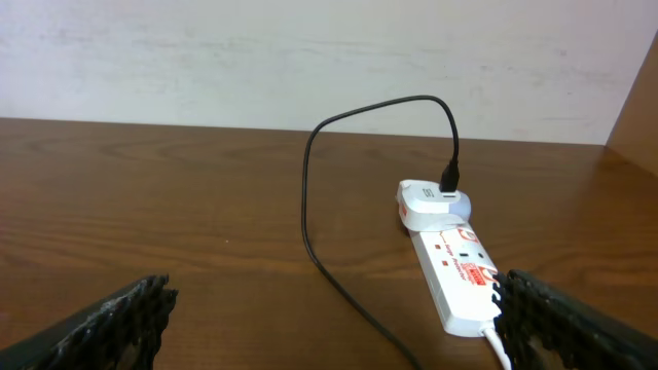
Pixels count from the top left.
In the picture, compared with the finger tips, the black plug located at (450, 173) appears higher.
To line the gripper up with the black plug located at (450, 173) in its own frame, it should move 13 cm to the right and 6 cm down.
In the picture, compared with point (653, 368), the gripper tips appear higher.
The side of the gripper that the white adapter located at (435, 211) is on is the right.
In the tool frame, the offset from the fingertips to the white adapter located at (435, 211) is 11 cm to the right, 9 cm down and 22 cm forward.
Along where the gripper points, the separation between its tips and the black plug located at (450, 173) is 25 cm.
